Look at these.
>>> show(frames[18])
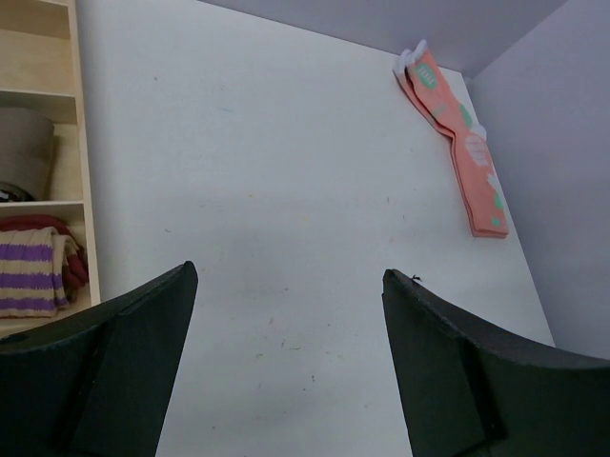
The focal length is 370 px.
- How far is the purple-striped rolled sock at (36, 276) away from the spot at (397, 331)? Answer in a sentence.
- The actual distance between the purple-striped rolled sock at (36, 276) and the spot at (397, 331) is close to 27.5 centimetres.
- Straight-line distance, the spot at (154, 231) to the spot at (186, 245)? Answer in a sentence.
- Going straight from the spot at (154, 231) to the spot at (186, 245) covers 3.5 centimetres.
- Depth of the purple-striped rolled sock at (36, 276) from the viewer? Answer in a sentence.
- Seen from the camera, the purple-striped rolled sock at (36, 276) lies at a depth of 27.6 centimetres.
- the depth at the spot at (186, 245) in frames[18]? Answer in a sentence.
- The spot at (186, 245) in frames[18] has a depth from the camera of 39.9 centimetres.
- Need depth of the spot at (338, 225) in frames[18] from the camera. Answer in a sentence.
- From where the picture was taken, the spot at (338, 225) in frames[18] is about 49.9 centimetres away.
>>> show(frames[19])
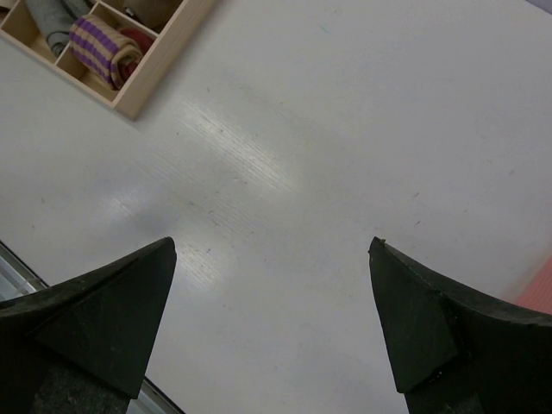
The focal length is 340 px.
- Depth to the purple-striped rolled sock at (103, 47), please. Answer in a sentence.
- Looking through the camera, the purple-striped rolled sock at (103, 47) is about 43.8 centimetres away.
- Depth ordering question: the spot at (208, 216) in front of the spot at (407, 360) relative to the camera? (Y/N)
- N.
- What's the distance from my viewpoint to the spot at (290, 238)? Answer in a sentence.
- From where the picture was taken, the spot at (290, 238) is about 44.5 centimetres away.
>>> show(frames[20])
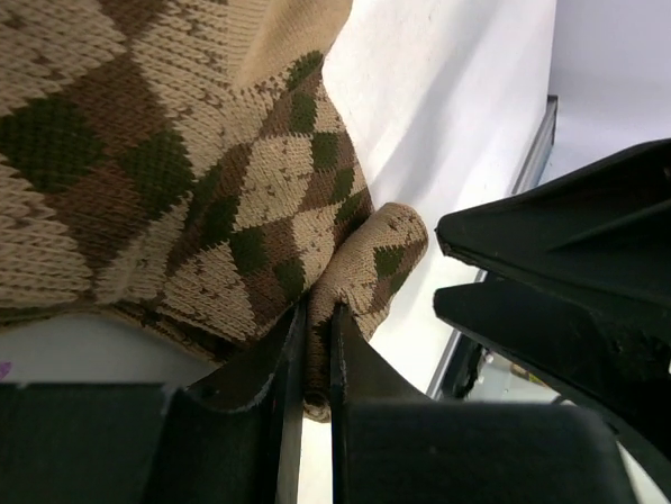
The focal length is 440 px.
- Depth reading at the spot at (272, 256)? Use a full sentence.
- The distance between the camera and the spot at (272, 256) comes out to 11.8 centimetres.
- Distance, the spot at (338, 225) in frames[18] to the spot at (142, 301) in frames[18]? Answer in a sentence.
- The segment joining the spot at (338, 225) in frames[18] and the spot at (142, 301) in frames[18] has a length of 40.8 centimetres.
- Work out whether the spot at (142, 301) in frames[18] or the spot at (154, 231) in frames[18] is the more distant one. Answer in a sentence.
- Of the pair the spot at (142, 301) in frames[18] and the spot at (154, 231) in frames[18], the one farther out is the spot at (154, 231) in frames[18].
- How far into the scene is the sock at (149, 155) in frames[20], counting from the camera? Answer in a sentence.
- Looking through the camera, the sock at (149, 155) in frames[20] is about 7.6 centimetres away.
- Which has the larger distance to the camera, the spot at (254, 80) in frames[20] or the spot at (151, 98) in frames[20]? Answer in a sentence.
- Between the spot at (254, 80) in frames[20] and the spot at (151, 98) in frames[20], the more distant from the lens is the spot at (254, 80) in frames[20].
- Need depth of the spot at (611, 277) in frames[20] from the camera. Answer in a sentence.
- Relative to the camera, the spot at (611, 277) in frames[20] sits at a depth of 12.7 centimetres.
